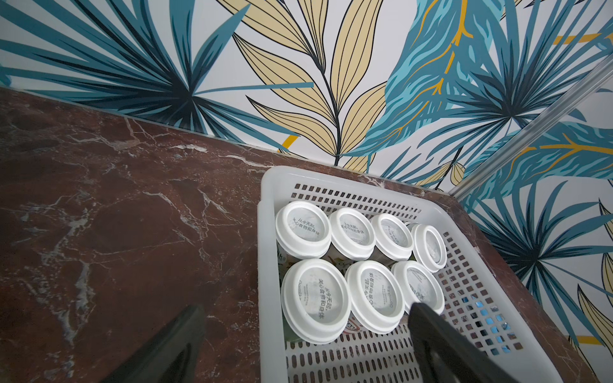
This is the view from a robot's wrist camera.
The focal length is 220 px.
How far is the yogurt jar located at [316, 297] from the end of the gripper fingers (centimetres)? roughly 12.6 cm
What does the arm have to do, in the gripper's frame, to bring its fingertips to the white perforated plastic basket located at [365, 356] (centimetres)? right by 7.3 cm, down by 20.5 cm, forward by 8.8 cm
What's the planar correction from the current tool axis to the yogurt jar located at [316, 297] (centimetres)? right by 1.0 cm, down by 9.5 cm
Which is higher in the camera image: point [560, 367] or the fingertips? the fingertips
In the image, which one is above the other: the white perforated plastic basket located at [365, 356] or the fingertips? the fingertips
